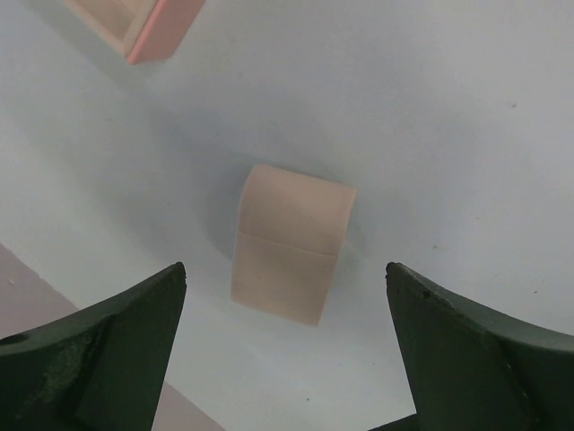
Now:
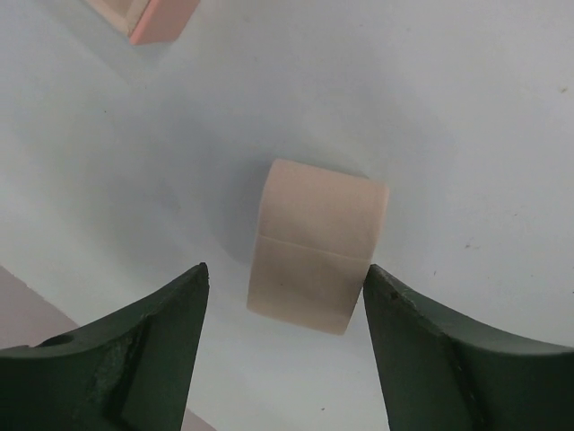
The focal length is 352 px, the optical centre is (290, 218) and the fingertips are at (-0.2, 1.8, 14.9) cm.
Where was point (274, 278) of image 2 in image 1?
[253, 271]
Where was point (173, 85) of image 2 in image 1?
[168, 97]
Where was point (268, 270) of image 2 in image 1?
[248, 264]
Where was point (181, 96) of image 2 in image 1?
[175, 107]
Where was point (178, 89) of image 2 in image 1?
[173, 100]
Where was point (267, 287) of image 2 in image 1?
[247, 280]
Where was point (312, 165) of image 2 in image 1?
[290, 170]
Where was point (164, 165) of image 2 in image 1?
[158, 168]
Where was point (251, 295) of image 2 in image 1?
[233, 287]
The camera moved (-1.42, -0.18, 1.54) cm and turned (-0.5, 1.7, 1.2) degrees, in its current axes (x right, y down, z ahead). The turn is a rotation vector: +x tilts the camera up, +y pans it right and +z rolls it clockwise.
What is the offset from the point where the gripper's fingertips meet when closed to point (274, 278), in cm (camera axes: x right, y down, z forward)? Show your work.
In image 1: (253, 271)
Lens distortion: small
With the camera's turn undone = (253, 271) rotated by (0.5, -1.7, -1.2) degrees = (244, 269)
Shift in x = 244 - 274 = -30 px
Pixels from centre = 244 - 290 = -46 px
Depth = (focal length × move right - pixels from centre × move ahead) / shift = (352 × (-1.42) - (-46) × 1.54) / (-30) = (-499.84 - (-70.84)) / (-30) = -429 / (-30) = 14.3 cm
Right of the camera = (x - centre x) × depth / focal length = (274 - 290) × 14.3 / 352 = -0.7 cm
Down from the camera = (y - centre y) × depth / focal length = (278 - 218) × 14.3 / 352 = 2.4 cm
Offset = (right, down, depth) - fingertips = (-0.7, 2.4, 14.3) - (-0.2, 1.8, 14.9) = (-0.5, 0.6, -0.6) cm
If I closed now, would that point be between the fingertips? yes
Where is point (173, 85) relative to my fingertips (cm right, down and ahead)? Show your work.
In image 1: (168, 97)
Lens distortion: small
With the camera's turn undone = (168, 97) rotated by (0.5, -1.7, -1.2) degrees = (153, 95)
Shift in x = 153 - 173 = -20 px
Pixels from centre = 153 - 290 = -137 px
Depth = (focal length × move right - pixels from centre × move ahead) / shift = (352 × (-1.42) - (-137) × 1.54) / (-20) = (-499.84 - (-210.98)) / (-20) = -288.86 / (-20) = 14.4 cm
Right of the camera = (x - centre x) × depth / focal length = (173 - 290) × 14.4 / 352 = -4.8 cm
Down from the camera = (y - centre y) × depth / focal length = (85 - 218) × 14.4 / 352 = -5.4 cm
Offset = (right, down, depth) - fingertips = (-4.8, -5.4, 14.4) - (-0.2, 1.8, 14.9) = (-4.6, -7.2, -0.5) cm
If I closed now, would that point be between the fingertips? no
